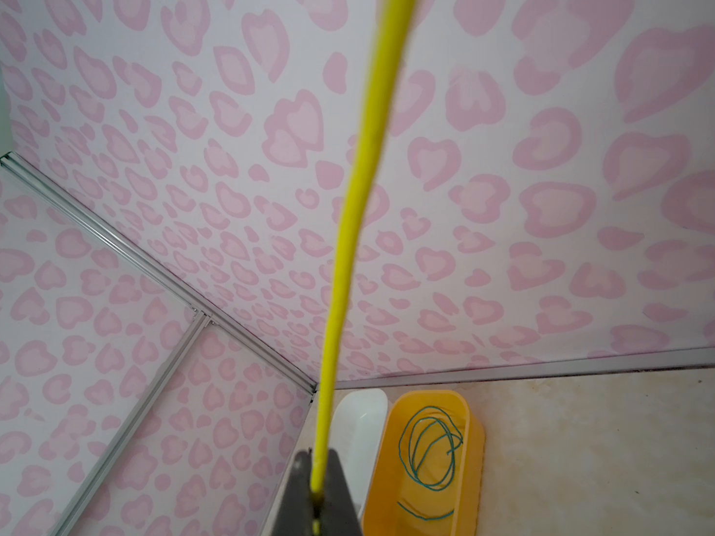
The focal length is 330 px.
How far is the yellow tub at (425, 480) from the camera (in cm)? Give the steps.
Real size ≈ 16.7 cm
Opposite edges: (374, 475), (480, 487)
Size in pixels = √((480 − 374)² + (487 − 475)²) = 107 px
Distance = focal length × real size / size in pixels = 330 × 16.7 / 107 = 51.5 cm
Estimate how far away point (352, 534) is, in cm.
6.4
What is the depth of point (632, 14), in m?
0.24
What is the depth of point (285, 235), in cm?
58.7
